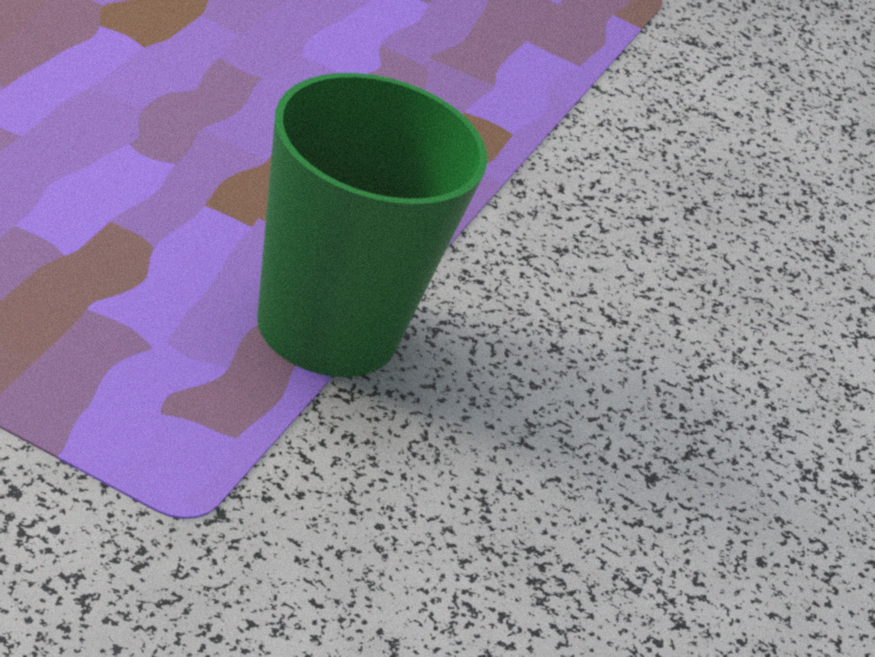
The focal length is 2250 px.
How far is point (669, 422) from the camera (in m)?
0.911
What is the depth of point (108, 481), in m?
0.805
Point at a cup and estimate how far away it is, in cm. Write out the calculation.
Position in the image: (348, 237)
Edge pixels: (274, 351), (408, 84)
Size in pixels = √((408 - 274)² + (351 - 84)²) = 299 px
Actual size ≈ 11.6 cm
Distance = focal length × actual size / size in pixels = 2250 × 11.6 / 299 = 87.3 cm
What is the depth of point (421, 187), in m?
0.885
